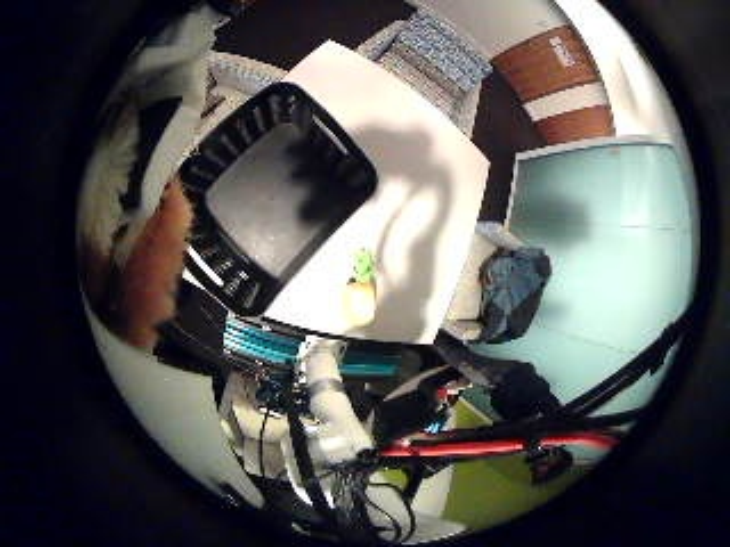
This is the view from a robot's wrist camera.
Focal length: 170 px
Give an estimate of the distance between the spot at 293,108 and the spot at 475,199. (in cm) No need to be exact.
66
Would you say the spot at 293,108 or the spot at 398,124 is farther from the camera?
spot at 398,124
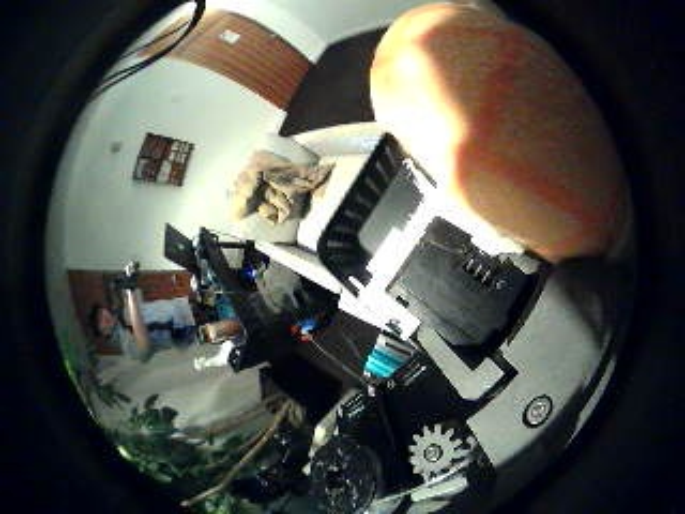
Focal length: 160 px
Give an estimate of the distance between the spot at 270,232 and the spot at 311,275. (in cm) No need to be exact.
39
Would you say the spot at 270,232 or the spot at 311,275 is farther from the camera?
spot at 270,232
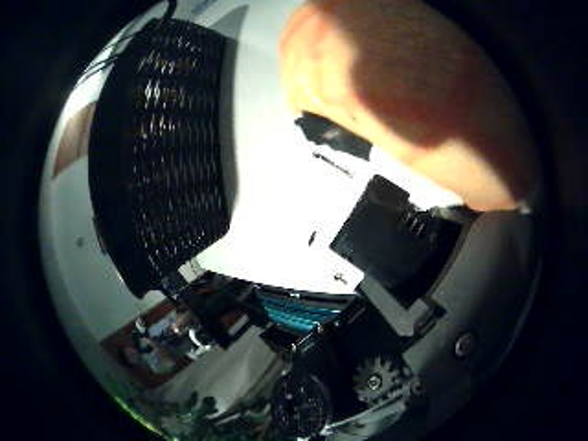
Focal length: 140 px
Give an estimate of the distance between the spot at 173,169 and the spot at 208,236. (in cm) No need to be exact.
8
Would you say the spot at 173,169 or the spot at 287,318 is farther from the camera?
spot at 287,318
